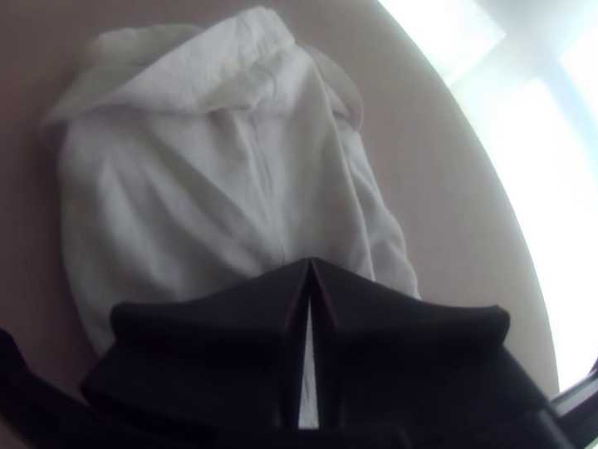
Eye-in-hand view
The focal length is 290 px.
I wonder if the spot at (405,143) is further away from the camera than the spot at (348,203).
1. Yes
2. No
1
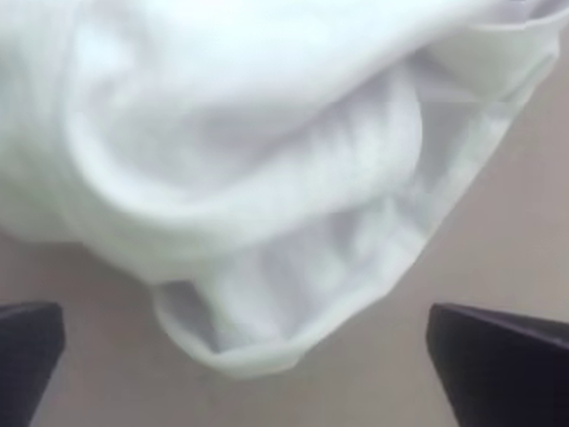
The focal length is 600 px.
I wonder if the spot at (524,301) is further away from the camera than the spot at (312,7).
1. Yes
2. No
1
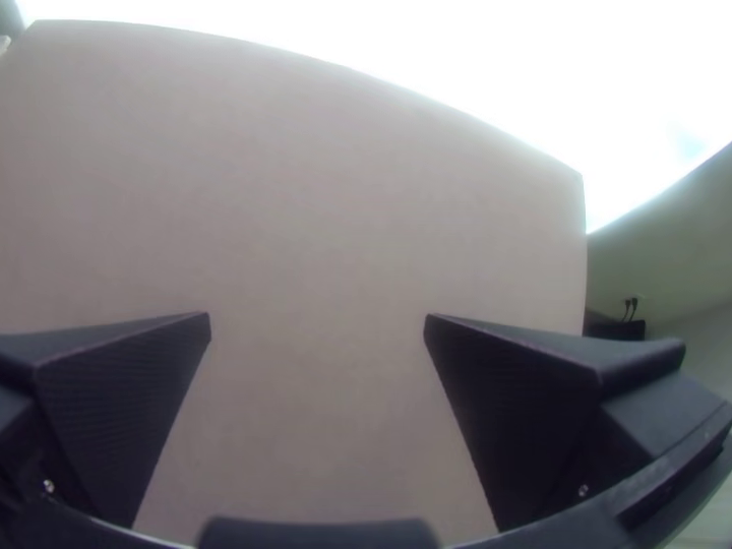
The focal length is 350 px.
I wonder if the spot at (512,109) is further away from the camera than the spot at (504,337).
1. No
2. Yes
2
